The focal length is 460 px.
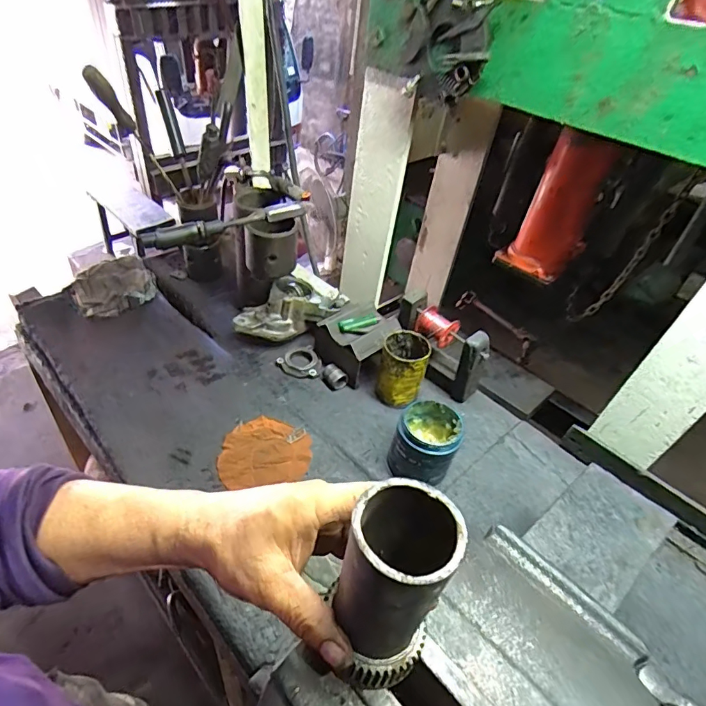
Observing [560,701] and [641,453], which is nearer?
[560,701]

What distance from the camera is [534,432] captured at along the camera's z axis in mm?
797

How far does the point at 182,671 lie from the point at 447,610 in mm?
1184

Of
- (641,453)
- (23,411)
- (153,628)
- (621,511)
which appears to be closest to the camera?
(621,511)

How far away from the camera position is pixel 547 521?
50.4cm

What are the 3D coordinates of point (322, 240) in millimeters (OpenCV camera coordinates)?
(-175, -576, 2453)

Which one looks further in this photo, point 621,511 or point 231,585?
point 621,511

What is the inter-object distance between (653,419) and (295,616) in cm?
74.3

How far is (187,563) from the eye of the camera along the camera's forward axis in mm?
283

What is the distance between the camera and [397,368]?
742 mm

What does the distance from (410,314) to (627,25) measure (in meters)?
0.437

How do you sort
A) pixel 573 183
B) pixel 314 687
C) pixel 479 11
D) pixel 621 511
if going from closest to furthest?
pixel 314 687 < pixel 621 511 < pixel 479 11 < pixel 573 183

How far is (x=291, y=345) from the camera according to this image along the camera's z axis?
88.9 cm

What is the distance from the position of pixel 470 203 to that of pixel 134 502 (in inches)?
44.53

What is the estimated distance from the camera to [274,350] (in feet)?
2.886

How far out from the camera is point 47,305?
0.914 meters

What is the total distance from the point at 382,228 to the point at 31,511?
0.909 meters

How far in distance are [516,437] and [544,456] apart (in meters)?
0.052

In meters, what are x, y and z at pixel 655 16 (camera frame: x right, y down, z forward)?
(0.338, -0.377, 0.601)

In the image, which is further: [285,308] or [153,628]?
[153,628]

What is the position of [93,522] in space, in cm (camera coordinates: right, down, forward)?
(-17.5, 11.4, 28.1)

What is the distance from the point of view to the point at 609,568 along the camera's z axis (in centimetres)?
47.2

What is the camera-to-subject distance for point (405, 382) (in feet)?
2.522
